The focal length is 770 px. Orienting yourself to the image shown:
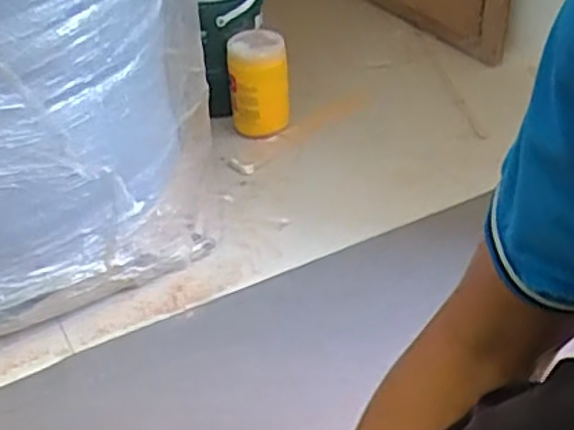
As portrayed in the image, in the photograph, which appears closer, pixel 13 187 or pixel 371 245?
pixel 13 187

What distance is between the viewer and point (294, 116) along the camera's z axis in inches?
47.79

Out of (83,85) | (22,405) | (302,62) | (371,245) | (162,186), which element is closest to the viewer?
(83,85)

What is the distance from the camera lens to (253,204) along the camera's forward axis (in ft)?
3.611

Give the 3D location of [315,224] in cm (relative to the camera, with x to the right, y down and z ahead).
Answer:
(3.9, 1.3, 106.8)

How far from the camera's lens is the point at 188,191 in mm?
992

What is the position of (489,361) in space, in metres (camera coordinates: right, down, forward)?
(0.114, 0.083, 0.439)

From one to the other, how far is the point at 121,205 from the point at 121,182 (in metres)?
0.032

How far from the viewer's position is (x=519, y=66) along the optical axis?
52.04 inches

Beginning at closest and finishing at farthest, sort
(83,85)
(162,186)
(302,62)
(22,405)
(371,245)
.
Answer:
(83,85) → (22,405) → (162,186) → (371,245) → (302,62)

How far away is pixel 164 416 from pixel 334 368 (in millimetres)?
191

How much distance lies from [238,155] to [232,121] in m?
0.068

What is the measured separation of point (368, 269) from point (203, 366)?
260 millimetres

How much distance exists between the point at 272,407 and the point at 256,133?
560 mm

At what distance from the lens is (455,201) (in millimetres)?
1105

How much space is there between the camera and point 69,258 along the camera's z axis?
842 millimetres

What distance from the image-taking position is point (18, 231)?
30.34 inches

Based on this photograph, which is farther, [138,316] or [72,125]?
[138,316]

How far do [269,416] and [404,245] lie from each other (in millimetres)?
334

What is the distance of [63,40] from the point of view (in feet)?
2.289

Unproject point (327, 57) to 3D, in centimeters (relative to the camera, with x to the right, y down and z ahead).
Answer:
(6.6, -25.7, 125.0)

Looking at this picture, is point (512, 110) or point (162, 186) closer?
point (162, 186)

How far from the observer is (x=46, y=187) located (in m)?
0.765
